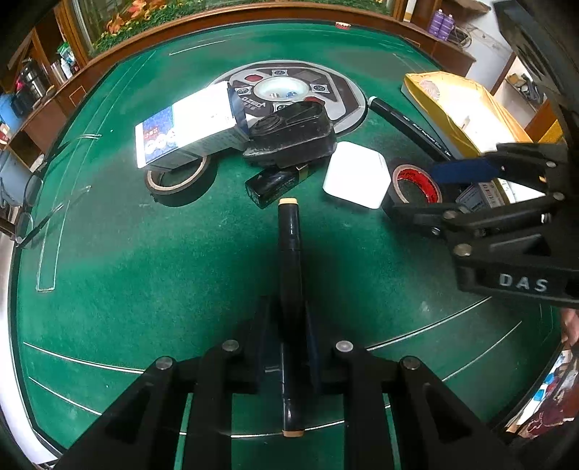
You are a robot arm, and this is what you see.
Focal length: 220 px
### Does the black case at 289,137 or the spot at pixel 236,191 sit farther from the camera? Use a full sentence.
Of the pair the black case at 289,137 and the spot at pixel 236,191, the one farther out is the spot at pixel 236,191.

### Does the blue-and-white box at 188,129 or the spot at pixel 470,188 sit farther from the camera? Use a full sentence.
Of the pair the blue-and-white box at 188,129 and the spot at pixel 470,188, the one farther out is the spot at pixel 470,188.

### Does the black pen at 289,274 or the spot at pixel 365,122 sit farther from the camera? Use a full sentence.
Of the pair the black pen at 289,274 and the spot at pixel 365,122, the one farther out is the spot at pixel 365,122.

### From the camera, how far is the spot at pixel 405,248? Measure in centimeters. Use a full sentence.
Seen from the camera, the spot at pixel 405,248 lies at a depth of 14.5 centimeters.

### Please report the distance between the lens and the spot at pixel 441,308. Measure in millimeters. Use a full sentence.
The camera is separated from the spot at pixel 441,308 by 130 millimeters.

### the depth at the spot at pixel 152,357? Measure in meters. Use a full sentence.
Looking through the camera, the spot at pixel 152,357 is about 0.114 meters away.

